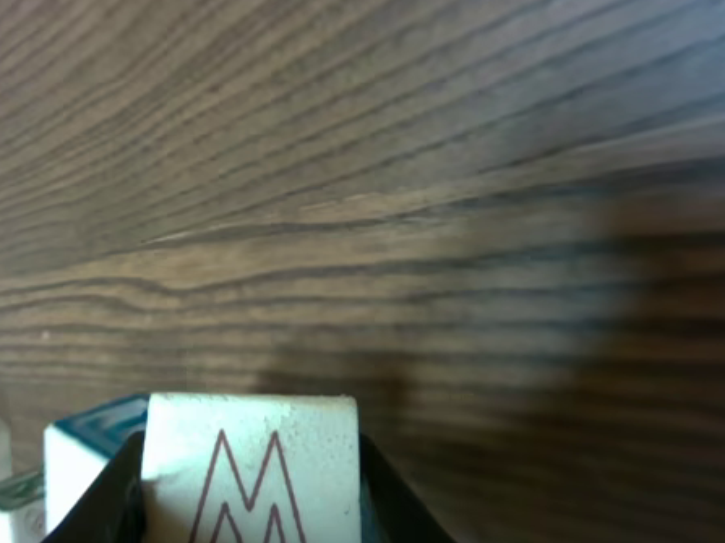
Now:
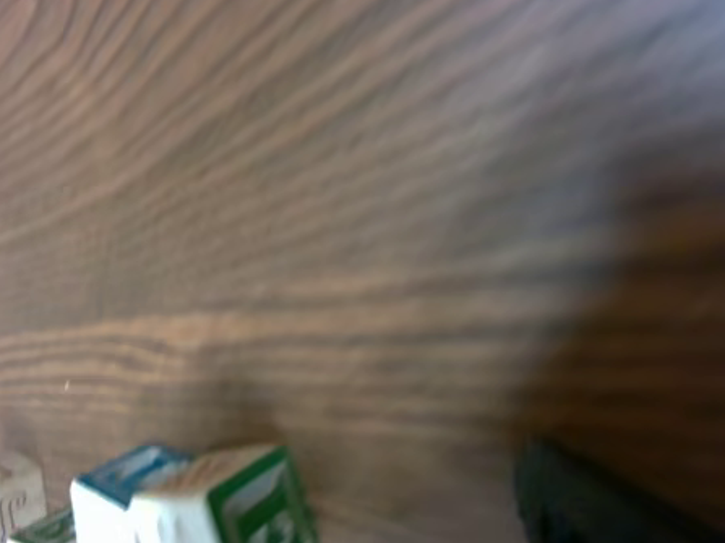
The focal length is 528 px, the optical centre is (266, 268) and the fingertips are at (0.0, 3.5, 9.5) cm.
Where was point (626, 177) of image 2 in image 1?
out of view
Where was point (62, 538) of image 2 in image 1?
[27, 498]
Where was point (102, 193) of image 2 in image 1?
[103, 118]
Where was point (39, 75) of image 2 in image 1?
out of view
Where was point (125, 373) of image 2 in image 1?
[112, 319]
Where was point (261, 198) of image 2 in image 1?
[284, 110]
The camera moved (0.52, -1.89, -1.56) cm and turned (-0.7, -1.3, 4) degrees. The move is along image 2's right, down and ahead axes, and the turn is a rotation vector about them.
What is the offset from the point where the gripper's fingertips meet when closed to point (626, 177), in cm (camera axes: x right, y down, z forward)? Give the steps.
Same point in image 1: out of view, so can't triangulate
Depth by eye ~ 8.3 cm
Right of the camera = (x - centre x) * depth / focal length = (626 - 266) * 8.3 / 528 = 5.7 cm
Down from the camera = (y - centre y) * depth / focal length = (177 - 268) * 8.3 / 528 = -1.4 cm
Offset = (right, down, depth) - fingertips = (5.7, -1.4, 8.3) - (0.0, 3.5, 9.5) = (5.7, -4.9, -1.2) cm
Between the fingers? no
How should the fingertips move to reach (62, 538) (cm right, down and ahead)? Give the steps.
Same point in image 1: (27, 498)
Lens distortion: small
Corrected for the turn = (27, 498) rotated by (0.7, 1.3, -4) degrees = (59, 504)
Parallax in y = 504 - 538 = -34 px
Pixels from centre = 504 - 268 = 236 px
Depth = (focal length * move down - pixels from centre * move ahead) / parallax = (528 * (-1.89) - 236 * (-1.56)) / (-34) = (-997.92 - (-368.16)) / (-34) = -629.76 / (-34) = 18.5 cm
Right of the camera = (x - centre x) * depth / focal length = (62 - 266) * 18.5 / 528 = -7.1 cm
Down from the camera = (y - centre y) * depth / focal length = (538 - 268) * 18.5 / 528 = 9.5 cm
Offset = (right, down, depth) - fingertips = (-7.1, 9.5, 18.5) - (0.0, 3.5, 9.5) = (-7.1, 6.0, 9.0) cm
Between the fingers? no
